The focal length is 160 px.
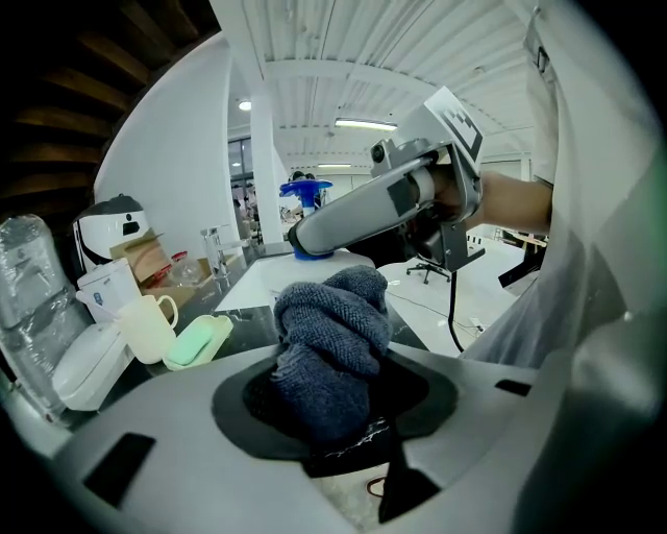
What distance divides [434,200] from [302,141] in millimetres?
4507

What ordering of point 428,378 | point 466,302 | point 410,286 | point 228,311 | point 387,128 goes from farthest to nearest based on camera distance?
point 387,128, point 410,286, point 466,302, point 228,311, point 428,378

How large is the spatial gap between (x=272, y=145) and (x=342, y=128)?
215.4cm

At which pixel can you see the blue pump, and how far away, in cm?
(306, 191), 9.8 cm

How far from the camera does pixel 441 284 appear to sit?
192.9cm

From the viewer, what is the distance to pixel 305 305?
0.245ft

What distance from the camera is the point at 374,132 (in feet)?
9.717

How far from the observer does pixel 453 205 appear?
106 millimetres

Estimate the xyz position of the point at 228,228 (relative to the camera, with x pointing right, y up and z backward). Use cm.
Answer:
(-78.9, 27.3, -104.6)

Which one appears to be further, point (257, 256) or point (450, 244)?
point (257, 256)

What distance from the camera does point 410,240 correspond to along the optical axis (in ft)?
0.499

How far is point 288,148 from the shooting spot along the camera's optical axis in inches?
143.25

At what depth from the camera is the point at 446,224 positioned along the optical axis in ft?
0.367

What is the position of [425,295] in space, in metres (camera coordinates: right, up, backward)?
(1.135, -0.377, -1.737)

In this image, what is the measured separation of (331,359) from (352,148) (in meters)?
5.098

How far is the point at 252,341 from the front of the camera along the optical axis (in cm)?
21.8

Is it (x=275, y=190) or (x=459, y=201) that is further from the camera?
(x=275, y=190)

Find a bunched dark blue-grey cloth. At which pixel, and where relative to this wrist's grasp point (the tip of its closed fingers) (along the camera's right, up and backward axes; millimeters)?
(331, 348), offset (-8, 15, 44)

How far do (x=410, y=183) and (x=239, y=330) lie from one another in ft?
1.026
